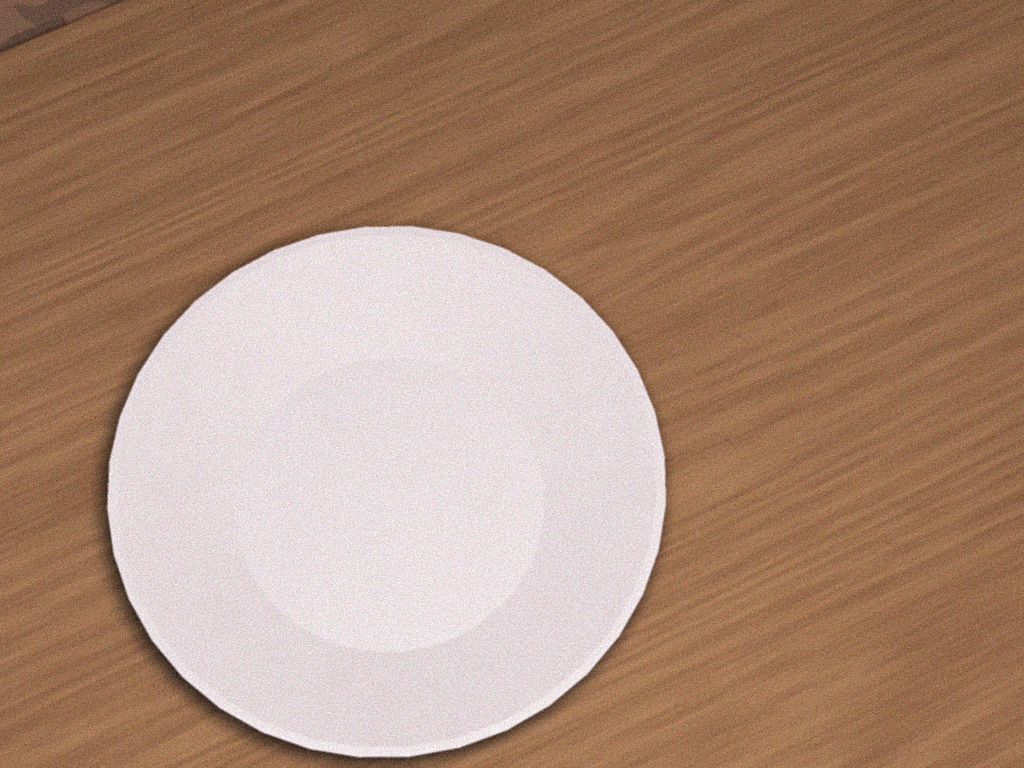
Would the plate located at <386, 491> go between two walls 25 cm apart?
yes

